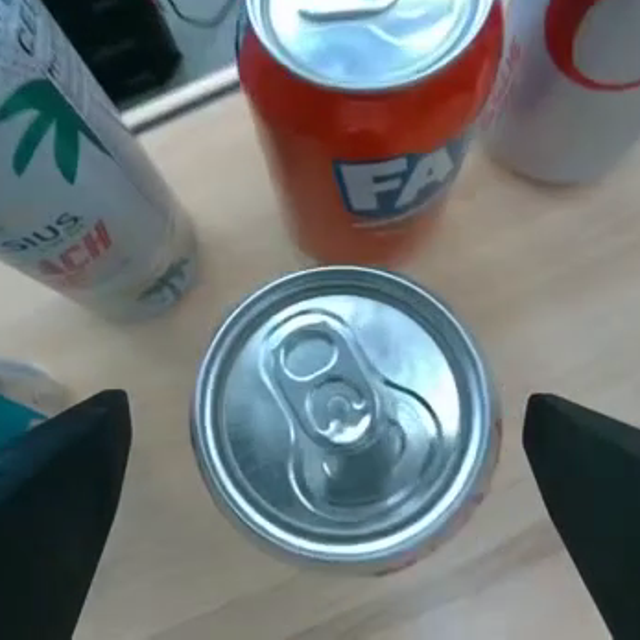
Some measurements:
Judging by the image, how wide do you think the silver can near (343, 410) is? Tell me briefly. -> Just about 5 cm.
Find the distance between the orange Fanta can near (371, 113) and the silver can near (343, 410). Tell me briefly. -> I'd say 6 cm.
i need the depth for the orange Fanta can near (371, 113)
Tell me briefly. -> Around 13 cm.
